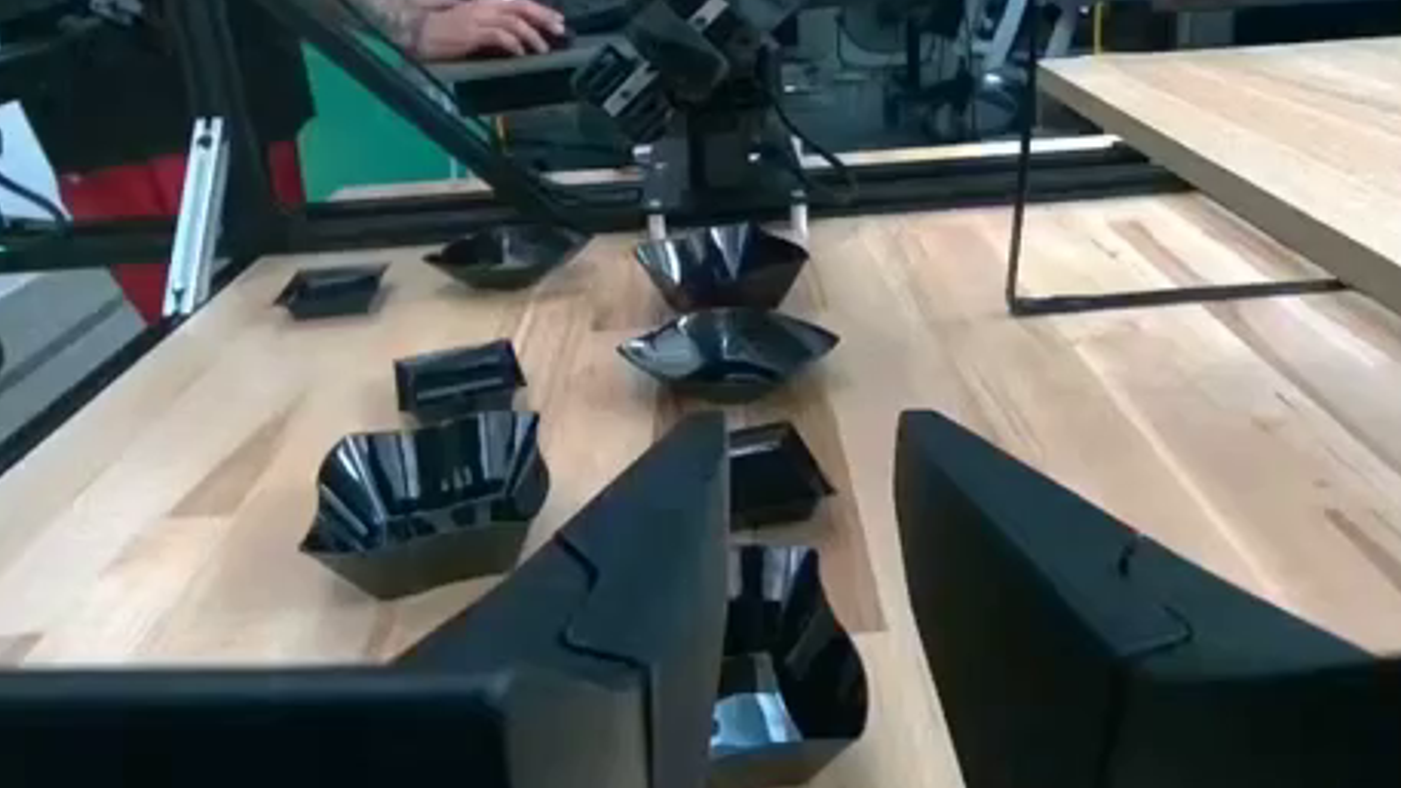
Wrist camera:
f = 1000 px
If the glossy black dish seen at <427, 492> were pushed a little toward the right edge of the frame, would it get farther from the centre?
no

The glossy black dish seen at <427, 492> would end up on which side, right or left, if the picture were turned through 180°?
right

